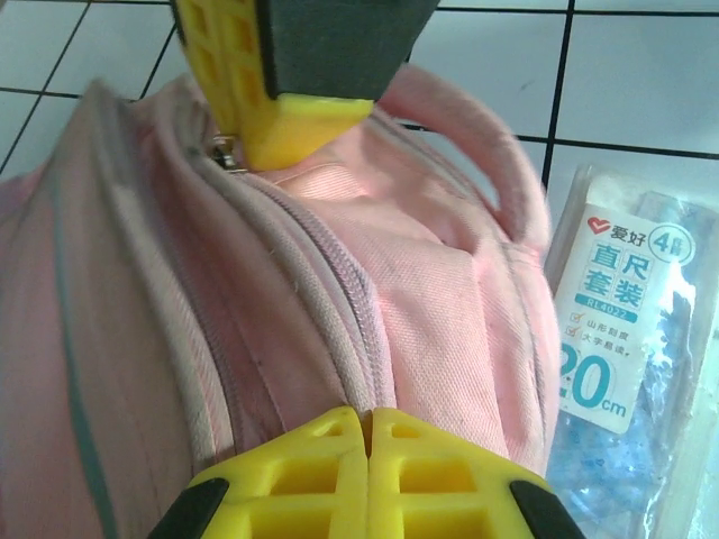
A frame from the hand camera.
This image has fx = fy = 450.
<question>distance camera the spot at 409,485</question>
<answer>roughly 0.071 m</answer>
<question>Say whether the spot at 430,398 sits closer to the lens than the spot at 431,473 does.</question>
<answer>no</answer>
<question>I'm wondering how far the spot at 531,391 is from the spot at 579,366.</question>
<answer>roughly 0.105 m</answer>
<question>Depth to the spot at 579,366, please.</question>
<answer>roughly 0.212 m</answer>
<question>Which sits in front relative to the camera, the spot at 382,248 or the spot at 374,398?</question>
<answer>the spot at 374,398</answer>
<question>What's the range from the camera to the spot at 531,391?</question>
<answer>roughly 0.125 m</answer>
